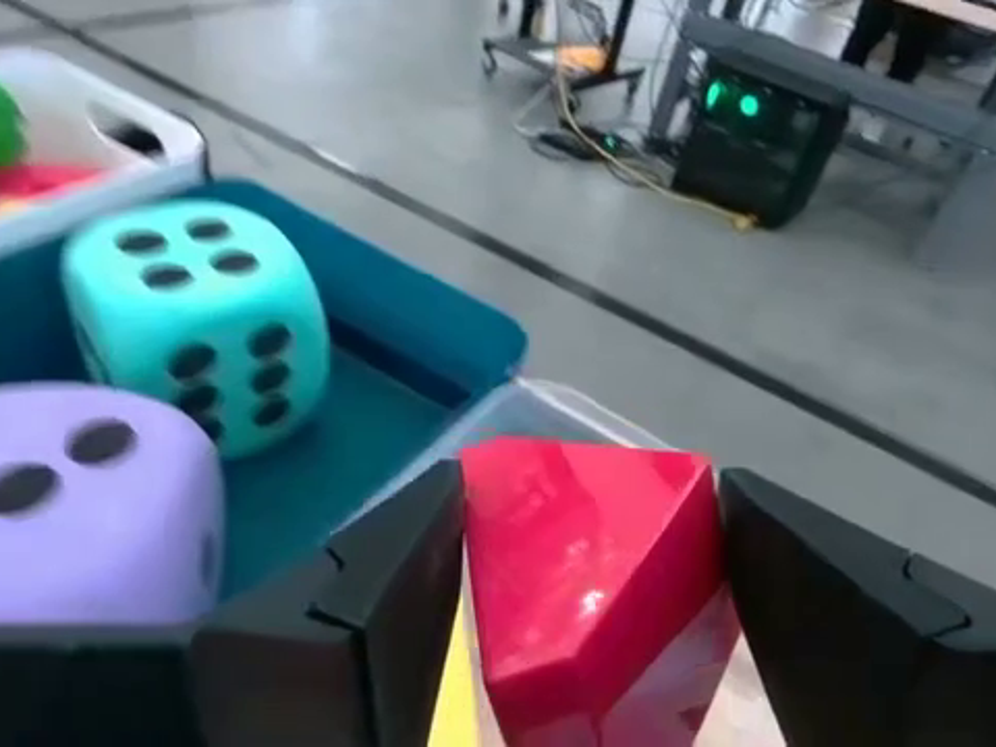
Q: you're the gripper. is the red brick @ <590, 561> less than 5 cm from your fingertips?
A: Yes
